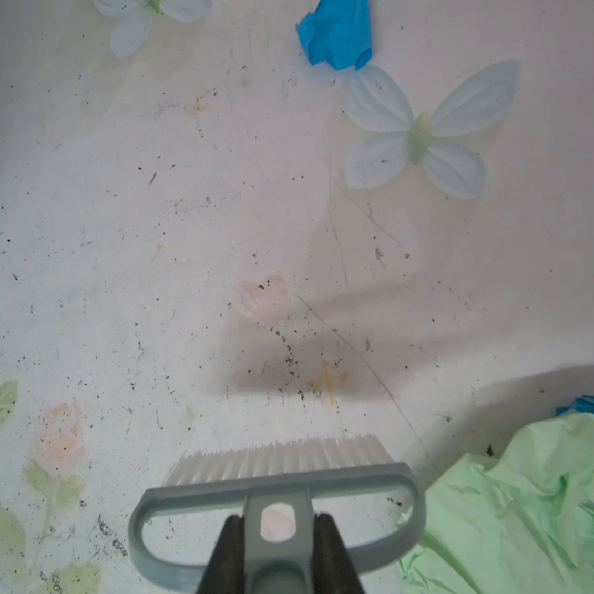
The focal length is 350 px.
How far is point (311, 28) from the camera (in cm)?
23.3
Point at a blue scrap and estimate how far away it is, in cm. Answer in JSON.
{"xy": [333, 31], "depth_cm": 23.7}
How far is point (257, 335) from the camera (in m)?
0.23
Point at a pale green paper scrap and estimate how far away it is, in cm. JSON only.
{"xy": [526, 555], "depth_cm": 17.3}
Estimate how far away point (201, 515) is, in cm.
22.8
